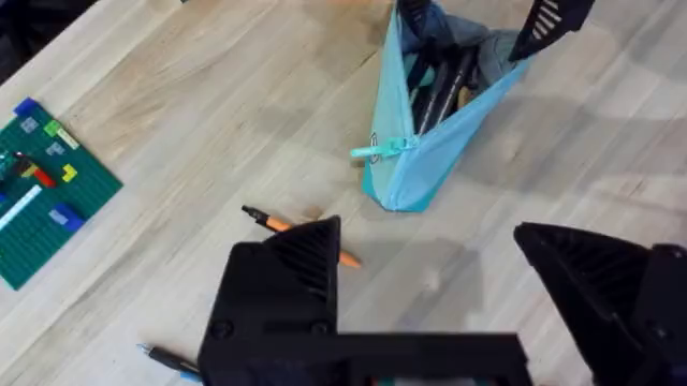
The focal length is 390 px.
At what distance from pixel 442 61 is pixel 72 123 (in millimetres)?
441

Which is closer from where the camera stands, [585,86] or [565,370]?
[565,370]

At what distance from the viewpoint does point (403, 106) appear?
0.34 metres

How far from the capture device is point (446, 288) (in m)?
0.42

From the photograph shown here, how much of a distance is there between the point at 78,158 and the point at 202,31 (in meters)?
0.21

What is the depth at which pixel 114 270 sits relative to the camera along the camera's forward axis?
1.414 feet

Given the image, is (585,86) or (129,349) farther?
(585,86)

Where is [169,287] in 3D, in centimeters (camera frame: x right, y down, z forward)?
(-18.7, 9.9, 42.6)

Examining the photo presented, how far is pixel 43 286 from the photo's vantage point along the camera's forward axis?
16.88 inches

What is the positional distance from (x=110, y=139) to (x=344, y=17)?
12.54 inches

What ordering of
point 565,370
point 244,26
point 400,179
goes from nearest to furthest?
1. point 400,179
2. point 565,370
3. point 244,26

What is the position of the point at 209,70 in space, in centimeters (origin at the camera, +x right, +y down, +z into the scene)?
(-15.9, -15.5, 47.6)

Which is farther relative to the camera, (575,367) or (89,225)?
(89,225)

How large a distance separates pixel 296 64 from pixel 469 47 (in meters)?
0.20

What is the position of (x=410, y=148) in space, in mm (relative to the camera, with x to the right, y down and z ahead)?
(62, -43, 346)

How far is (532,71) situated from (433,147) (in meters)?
0.21

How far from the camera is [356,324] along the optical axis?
0.42 m

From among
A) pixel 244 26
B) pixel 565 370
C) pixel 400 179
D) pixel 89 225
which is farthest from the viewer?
pixel 244 26

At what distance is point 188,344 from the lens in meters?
0.41

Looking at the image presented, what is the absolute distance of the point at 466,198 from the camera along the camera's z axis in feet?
1.45

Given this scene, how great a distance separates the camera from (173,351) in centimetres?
41.3

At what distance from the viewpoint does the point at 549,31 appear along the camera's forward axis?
35.2 centimetres

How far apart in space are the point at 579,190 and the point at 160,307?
483mm
